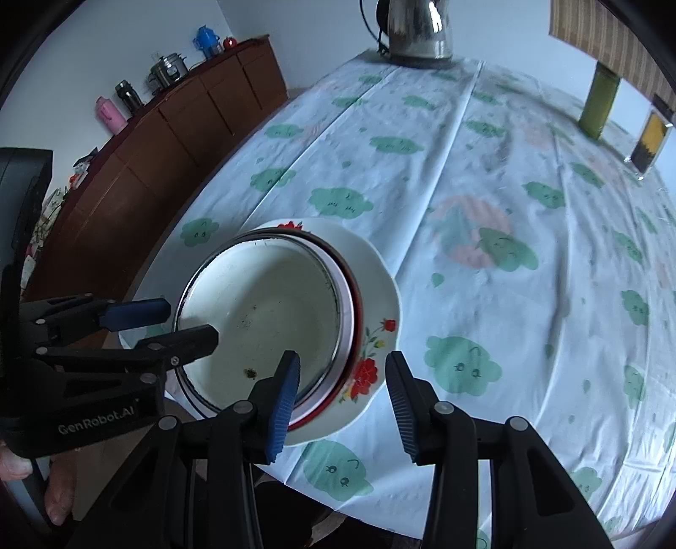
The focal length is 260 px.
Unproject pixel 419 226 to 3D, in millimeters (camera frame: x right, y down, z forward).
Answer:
(76, -62, 238)

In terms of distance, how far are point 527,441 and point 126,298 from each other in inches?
80.84

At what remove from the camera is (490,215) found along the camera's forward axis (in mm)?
229

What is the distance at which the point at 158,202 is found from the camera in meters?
1.40

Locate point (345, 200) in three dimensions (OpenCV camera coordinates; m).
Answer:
(0.005, -0.097, 0.267)

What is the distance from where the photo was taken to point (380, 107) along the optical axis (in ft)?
1.12

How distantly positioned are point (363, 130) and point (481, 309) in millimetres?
286

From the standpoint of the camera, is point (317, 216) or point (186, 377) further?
point (317, 216)

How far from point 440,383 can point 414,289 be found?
81 millimetres

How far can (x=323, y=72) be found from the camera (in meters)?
1.64

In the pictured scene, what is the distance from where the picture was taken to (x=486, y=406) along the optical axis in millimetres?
165

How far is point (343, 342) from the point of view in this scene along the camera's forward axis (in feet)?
0.40

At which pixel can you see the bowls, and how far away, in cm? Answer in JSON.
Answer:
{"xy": [262, 308], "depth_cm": 17.0}

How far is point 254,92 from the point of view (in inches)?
64.68

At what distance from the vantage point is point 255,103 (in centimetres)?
171.7

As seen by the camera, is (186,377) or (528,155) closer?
(186,377)

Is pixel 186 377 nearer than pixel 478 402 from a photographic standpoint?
Yes

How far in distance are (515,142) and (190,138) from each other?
6.387ft
